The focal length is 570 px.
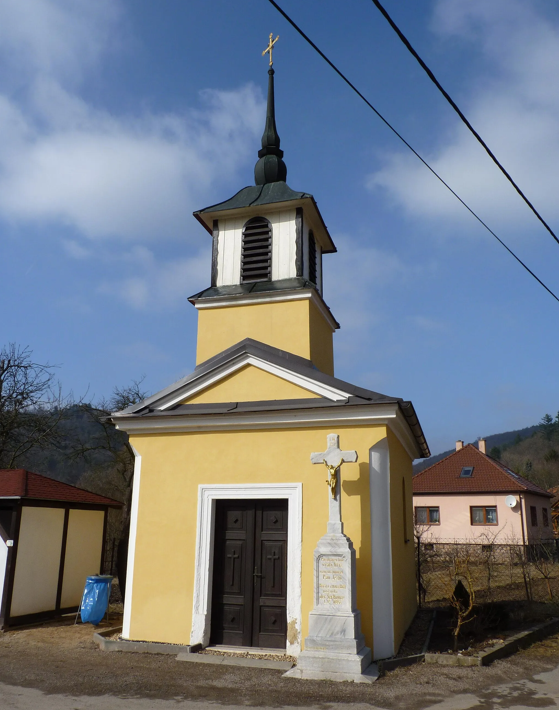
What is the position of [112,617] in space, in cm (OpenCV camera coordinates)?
(-359, 563, 1219)

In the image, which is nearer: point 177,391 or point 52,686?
point 52,686

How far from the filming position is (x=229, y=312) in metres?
12.1

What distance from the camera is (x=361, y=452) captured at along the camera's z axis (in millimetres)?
8814

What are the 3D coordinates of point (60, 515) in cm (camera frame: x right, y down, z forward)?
(-470, 345, 1221)

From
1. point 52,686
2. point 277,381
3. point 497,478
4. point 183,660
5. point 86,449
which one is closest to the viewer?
point 52,686

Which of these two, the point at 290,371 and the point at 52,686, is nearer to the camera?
the point at 52,686

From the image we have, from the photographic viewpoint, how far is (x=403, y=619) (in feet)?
31.5

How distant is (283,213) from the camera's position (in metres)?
12.6

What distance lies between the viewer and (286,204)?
1241 cm

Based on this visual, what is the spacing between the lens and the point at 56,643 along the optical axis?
31.3 ft

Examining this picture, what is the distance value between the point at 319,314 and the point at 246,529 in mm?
5144

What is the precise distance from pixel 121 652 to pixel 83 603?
2480 millimetres

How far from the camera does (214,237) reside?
1294cm

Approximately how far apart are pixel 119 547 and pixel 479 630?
860 cm

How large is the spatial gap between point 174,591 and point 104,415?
11.3 m

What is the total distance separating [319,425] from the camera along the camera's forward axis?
359 inches

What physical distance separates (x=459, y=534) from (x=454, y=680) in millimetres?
24960

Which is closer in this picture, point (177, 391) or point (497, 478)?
point (177, 391)

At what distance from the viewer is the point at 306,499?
29.1 ft

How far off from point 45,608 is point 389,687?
7.68 meters

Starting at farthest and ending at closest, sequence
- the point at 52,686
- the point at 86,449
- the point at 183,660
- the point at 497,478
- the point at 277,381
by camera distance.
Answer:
the point at 497,478 → the point at 86,449 → the point at 277,381 → the point at 183,660 → the point at 52,686

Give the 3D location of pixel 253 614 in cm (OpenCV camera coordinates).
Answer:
(-40, 408, 892)
